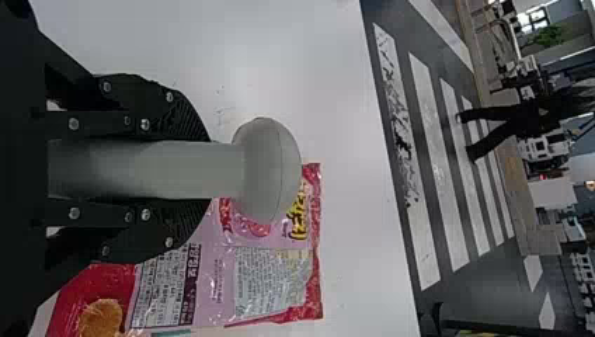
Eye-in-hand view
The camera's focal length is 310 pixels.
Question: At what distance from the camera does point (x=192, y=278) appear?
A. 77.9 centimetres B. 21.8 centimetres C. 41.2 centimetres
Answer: B

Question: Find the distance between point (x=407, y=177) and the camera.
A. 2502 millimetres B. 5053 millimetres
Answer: A

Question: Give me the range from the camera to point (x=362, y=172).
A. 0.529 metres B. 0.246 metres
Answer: A

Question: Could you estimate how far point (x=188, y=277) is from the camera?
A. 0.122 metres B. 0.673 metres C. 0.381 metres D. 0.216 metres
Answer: D

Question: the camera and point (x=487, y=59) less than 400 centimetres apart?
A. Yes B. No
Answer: B

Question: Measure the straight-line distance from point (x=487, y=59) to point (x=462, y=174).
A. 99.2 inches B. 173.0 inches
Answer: B

